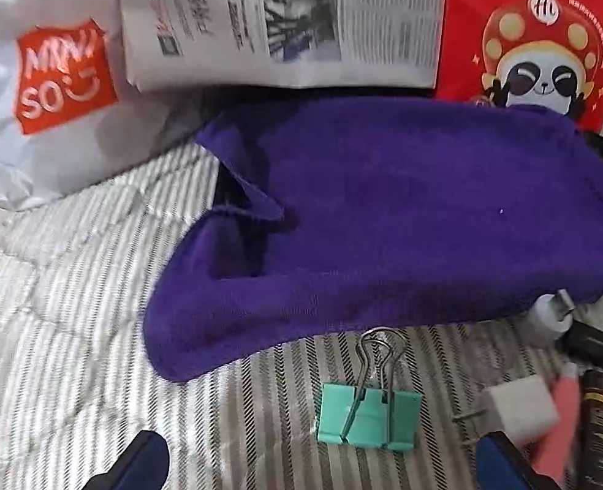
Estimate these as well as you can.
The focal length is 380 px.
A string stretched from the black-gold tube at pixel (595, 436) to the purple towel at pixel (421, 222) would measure 16.5 cm.
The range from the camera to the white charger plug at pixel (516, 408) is 12.3 cm.
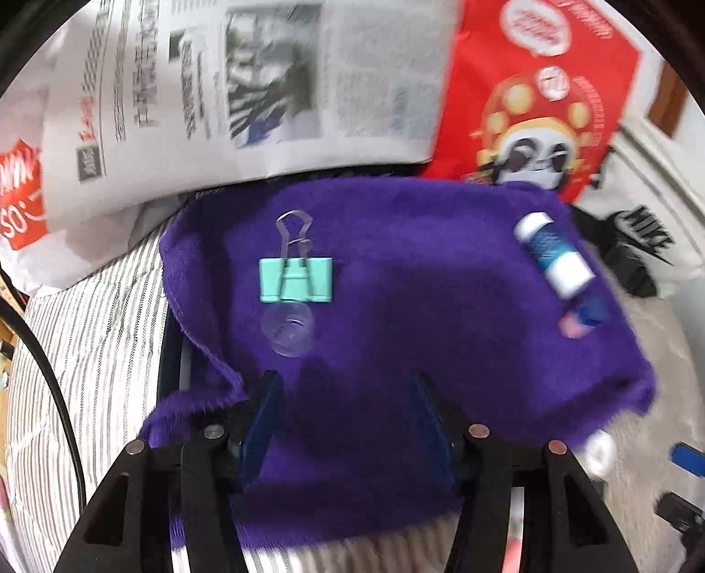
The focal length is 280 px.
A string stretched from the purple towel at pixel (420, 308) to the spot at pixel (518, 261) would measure 10.9 cm.
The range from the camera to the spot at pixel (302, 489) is 10.6 cm.
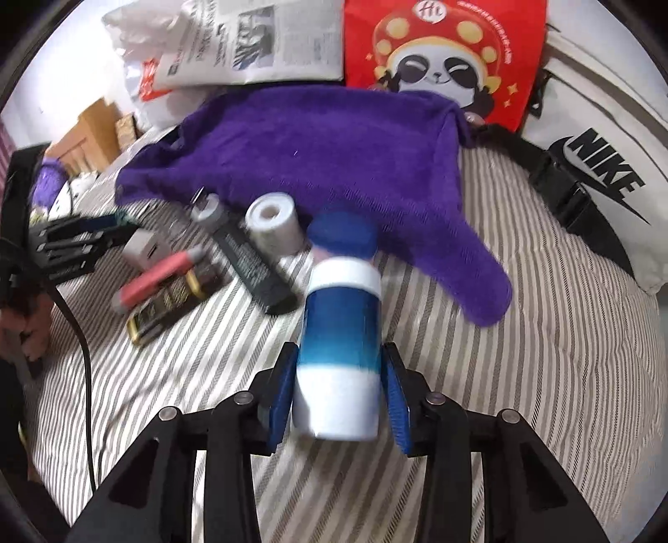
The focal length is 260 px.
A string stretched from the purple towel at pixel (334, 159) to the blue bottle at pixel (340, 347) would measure 17.6 cm.
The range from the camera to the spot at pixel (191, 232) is 17.9 cm.
